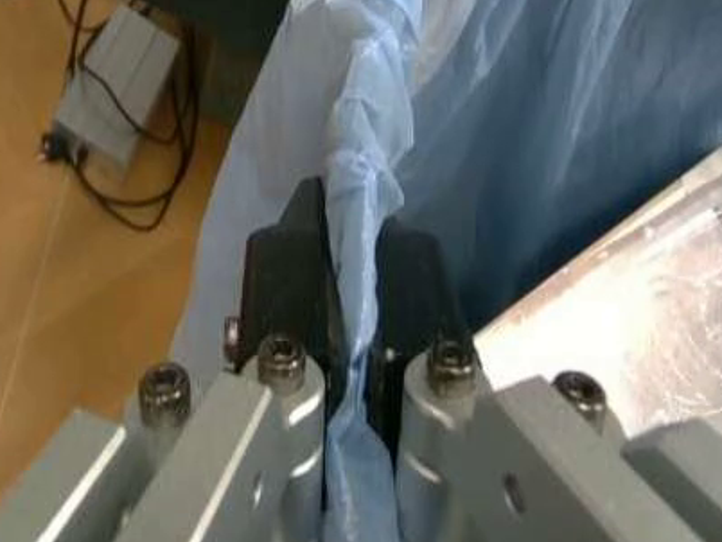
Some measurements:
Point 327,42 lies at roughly 12.7 cm from the camera.
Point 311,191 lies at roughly 12.1 cm from the camera.
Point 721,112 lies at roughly 22.4 cm from the camera.
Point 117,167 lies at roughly 96.0 cm from the camera.
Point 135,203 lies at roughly 96.0 cm from the camera.
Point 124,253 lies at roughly 92.0 cm from the camera.
